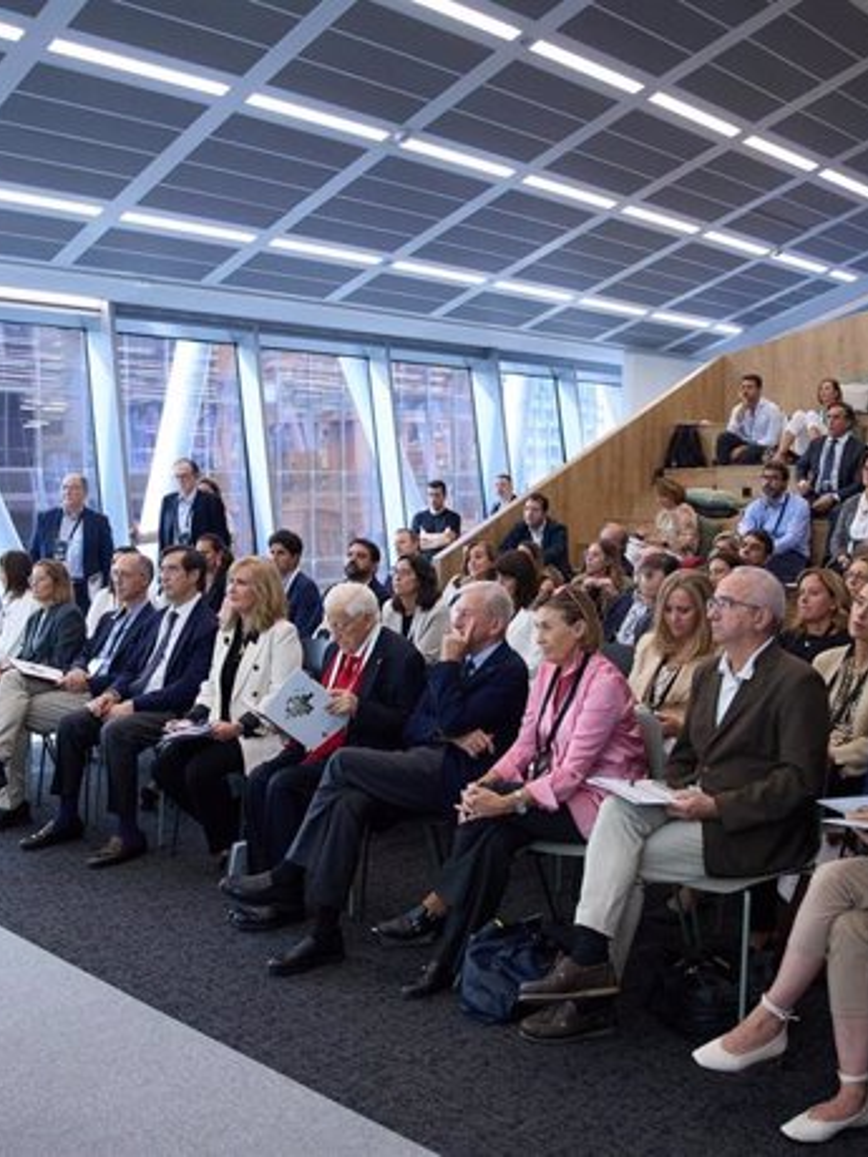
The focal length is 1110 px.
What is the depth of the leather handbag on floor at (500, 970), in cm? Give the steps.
Opposite edges: (505, 920), (505, 1023)
True span ≈ 29.2 cm
Apparent span = 1023 - 920 = 103 px
Distance = focal length · true span / apparent span = 1110 · 29.2 / 103 = 314.7 cm
